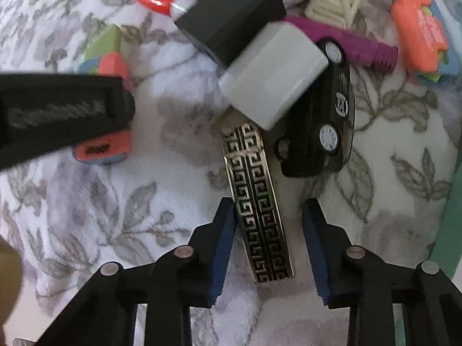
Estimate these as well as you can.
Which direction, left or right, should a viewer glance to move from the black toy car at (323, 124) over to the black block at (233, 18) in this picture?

left

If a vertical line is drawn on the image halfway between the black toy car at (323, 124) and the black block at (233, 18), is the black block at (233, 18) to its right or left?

left

